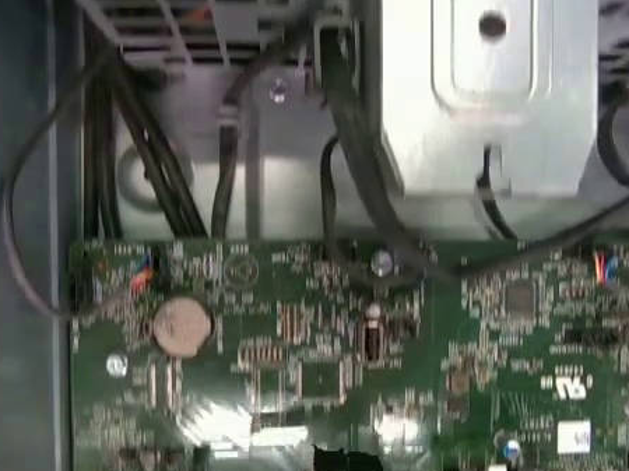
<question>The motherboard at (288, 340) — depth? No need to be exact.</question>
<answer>approx. 8 in</answer>
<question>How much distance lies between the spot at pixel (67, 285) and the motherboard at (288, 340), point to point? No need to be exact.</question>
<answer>approx. 3 in</answer>
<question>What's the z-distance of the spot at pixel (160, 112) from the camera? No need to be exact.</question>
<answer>approx. 9 in</answer>
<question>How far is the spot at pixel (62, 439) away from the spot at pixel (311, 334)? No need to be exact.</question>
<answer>approx. 4 in</answer>
